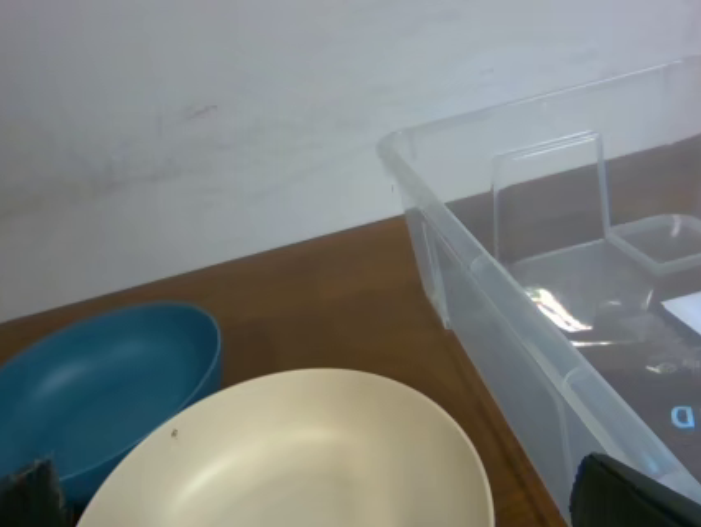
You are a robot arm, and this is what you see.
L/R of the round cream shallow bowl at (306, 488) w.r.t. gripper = left
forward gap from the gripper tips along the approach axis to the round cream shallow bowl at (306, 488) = 6 inches
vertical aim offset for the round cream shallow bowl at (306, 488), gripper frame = down 7 inches
